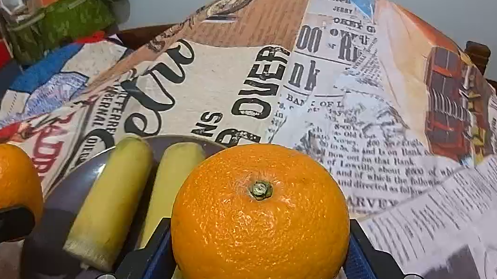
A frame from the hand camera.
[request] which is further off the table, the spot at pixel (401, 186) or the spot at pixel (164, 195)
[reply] The spot at pixel (164, 195).
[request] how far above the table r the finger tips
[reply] 5.1cm.
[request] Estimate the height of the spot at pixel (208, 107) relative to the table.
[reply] 0.0cm.
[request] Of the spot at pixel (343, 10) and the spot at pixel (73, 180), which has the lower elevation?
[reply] The spot at pixel (73, 180).
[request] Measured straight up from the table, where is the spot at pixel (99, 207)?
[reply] 3.4cm.
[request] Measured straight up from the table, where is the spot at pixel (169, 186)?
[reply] 3.2cm.
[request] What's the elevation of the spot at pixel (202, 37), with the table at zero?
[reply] 3.1cm.
